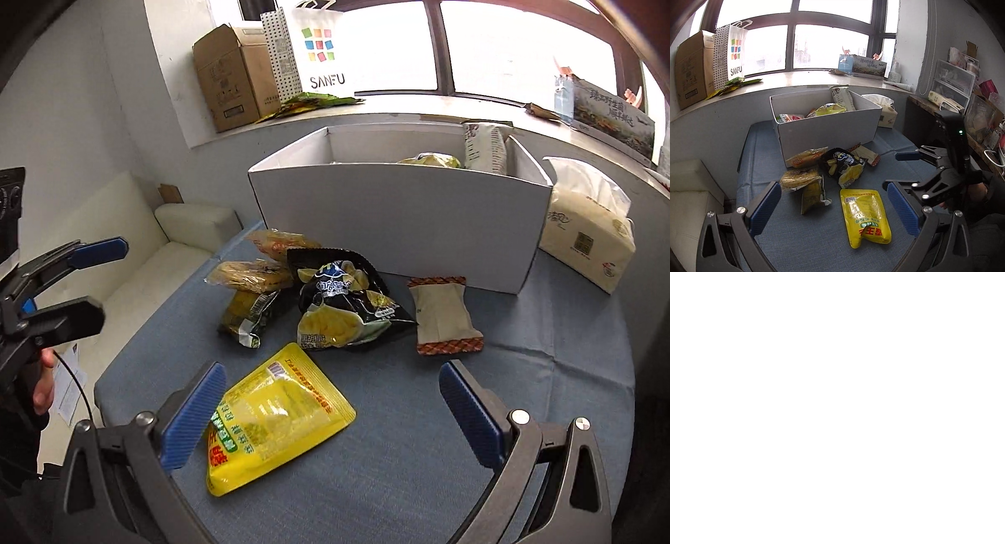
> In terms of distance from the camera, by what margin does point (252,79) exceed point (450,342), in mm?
374
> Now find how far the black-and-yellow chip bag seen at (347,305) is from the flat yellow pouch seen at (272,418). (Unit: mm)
101
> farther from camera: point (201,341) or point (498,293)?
point (201,341)
